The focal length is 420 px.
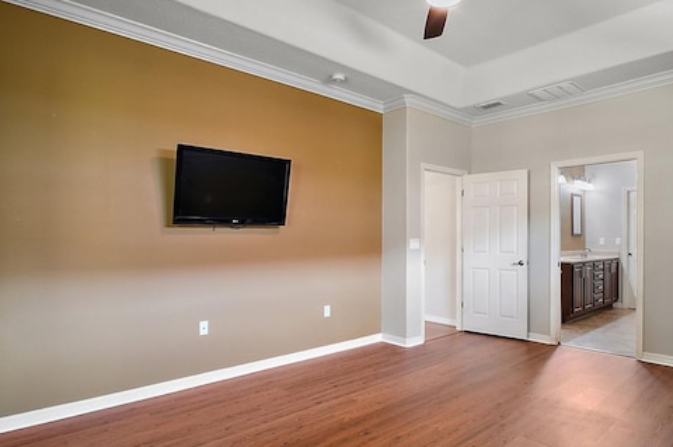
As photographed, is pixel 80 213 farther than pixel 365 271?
No

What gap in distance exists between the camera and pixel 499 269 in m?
5.18

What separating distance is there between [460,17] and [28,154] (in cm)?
367

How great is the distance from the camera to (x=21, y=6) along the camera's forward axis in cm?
311

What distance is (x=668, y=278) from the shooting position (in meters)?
3.87

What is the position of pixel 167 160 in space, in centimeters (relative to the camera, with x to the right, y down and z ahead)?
(-137, -51, 362)

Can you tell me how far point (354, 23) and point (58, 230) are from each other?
3002 mm

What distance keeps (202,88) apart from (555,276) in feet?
14.2

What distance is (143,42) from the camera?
3.55m

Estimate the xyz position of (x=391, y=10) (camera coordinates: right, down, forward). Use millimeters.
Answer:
(523, -1943, 3900)

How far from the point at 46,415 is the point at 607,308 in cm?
785

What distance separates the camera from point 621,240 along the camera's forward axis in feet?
23.7

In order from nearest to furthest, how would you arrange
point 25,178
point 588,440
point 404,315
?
point 588,440, point 25,178, point 404,315

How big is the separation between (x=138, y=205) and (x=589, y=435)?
12.0 ft

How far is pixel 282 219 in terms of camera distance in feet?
13.4

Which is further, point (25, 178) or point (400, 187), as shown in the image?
point (400, 187)

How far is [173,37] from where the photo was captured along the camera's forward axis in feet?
11.9

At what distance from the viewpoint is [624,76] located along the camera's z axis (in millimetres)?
4079

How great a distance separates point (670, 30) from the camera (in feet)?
11.4

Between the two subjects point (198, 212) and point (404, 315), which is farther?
point (404, 315)

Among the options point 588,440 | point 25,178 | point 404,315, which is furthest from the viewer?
point 404,315

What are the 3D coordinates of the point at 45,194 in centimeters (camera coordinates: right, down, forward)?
(-200, -20, 313)

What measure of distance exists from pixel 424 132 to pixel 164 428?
4015 millimetres
